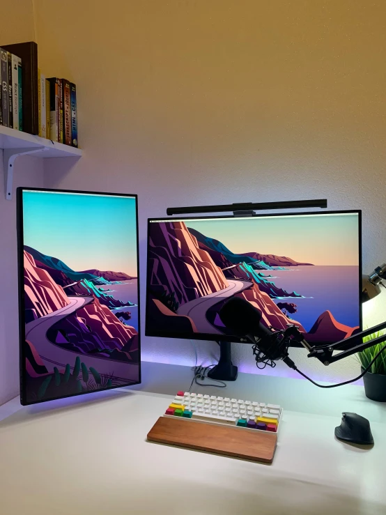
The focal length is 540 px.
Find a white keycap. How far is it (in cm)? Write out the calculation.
Pixel: (214, 417)
Endpoints: (193, 415), (235, 420)
Span in pixels = sqrt((235 - 193)^2 + (420 - 415)^2) = 42 px
Real span ≈ 11.1 cm
Distance from the camera = focal length * real span / span in pixels = 540 * 11.1 / 42 = 142.7 cm
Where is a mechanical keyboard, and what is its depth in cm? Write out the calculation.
Pixel: (225, 411)
Endpoints: (169, 404), (279, 418)
Span in pixels = sqrt((279 - 169)^2 + (418 - 404)^2) = 111 px
Real span ≈ 29.3 cm
Distance from the camera = focal length * real span / span in pixels = 540 * 29.3 / 111 = 142.5 cm
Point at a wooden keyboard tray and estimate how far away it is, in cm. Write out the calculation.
Pixel: (214, 439)
Endpoints: (150, 429), (274, 449)
Span in pixels = sqrt((274 - 150)^2 + (449 - 429)^2) = 126 px
Real span ≈ 30.9 cm
Distance from the camera = focal length * real span / span in pixels = 540 * 30.9 / 126 = 132.4 cm
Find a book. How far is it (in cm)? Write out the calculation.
Pixel: (10, 90)
Endpoints: (9, 51), (11, 128)
Span in pixels = sqrt((11 - 9)^2 + (128 - 51)^2) = 77 px
Real span ≈ 22.1 cm
Distance from the camera = focal length * real span / span in pixels = 540 * 22.1 / 77 = 155.0 cm
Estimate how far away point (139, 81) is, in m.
1.828
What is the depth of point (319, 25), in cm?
162.5
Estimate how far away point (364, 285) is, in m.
1.544
